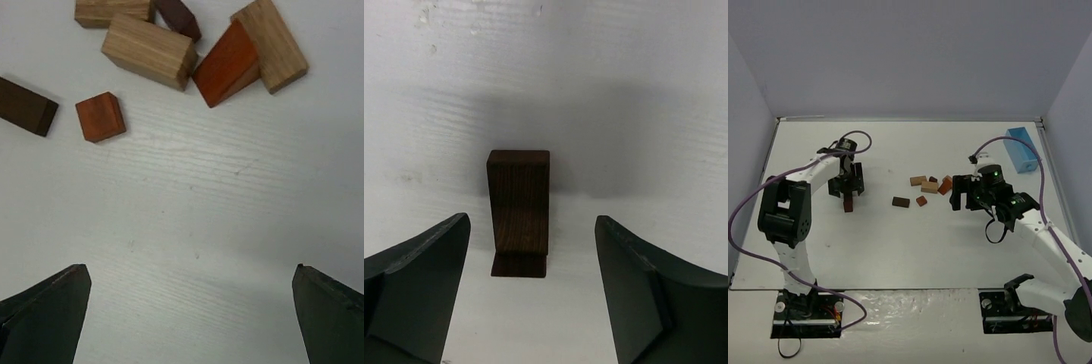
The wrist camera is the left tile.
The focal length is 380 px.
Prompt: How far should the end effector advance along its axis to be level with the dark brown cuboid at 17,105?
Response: about 6.9 inches

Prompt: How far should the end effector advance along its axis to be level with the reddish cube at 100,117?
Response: about 6.2 inches

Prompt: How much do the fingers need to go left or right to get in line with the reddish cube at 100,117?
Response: 2.6 inches left

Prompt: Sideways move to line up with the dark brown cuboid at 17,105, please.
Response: 5.3 inches left

